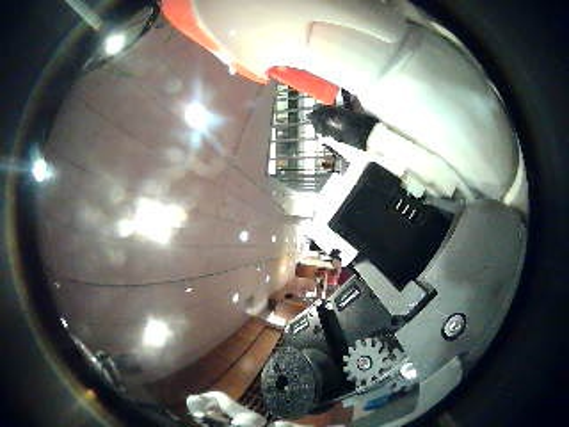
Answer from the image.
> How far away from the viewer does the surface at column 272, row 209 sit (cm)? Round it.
415 centimetres
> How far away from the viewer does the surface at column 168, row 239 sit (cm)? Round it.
146 centimetres
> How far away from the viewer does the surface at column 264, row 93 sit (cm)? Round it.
296 centimetres
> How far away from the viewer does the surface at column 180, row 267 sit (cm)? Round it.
161 centimetres
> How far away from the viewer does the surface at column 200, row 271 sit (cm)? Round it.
194 centimetres
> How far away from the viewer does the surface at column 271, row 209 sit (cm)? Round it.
406 centimetres
